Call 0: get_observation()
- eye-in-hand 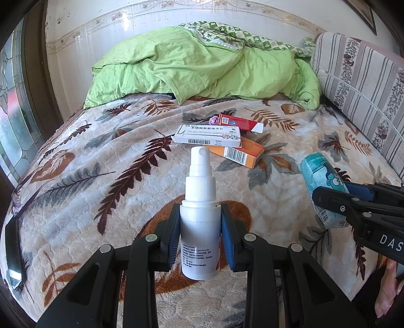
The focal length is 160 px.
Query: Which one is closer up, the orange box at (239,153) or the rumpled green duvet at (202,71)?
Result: The orange box
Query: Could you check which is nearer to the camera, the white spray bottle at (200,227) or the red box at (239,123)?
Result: The white spray bottle
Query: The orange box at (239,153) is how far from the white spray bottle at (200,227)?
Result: 175mm
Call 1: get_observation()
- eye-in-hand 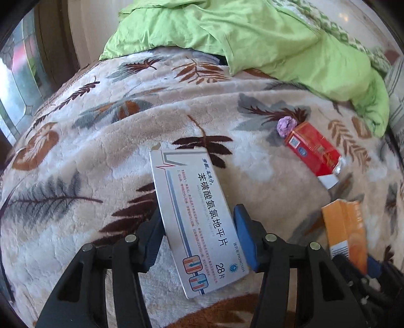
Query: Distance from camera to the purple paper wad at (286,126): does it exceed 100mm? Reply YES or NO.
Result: YES
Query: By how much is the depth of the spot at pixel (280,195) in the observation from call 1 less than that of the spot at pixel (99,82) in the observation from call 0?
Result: 349mm
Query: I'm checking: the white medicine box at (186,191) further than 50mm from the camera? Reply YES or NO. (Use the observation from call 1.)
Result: YES
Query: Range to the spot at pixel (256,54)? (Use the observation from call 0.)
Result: 526mm
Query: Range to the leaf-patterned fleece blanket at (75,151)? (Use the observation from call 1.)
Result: 142mm
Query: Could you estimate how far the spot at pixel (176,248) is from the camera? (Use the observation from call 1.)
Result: 90mm
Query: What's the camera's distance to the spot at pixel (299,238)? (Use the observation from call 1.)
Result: 114mm
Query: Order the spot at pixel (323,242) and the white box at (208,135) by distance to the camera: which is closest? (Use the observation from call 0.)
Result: The spot at pixel (323,242)
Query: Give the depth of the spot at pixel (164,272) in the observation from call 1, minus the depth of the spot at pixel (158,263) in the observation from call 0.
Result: 30mm
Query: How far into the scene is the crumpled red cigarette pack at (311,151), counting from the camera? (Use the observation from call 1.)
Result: 151mm
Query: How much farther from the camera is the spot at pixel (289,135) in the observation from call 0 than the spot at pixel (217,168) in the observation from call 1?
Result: 181mm
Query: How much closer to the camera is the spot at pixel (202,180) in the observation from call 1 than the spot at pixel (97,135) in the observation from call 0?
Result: 237mm
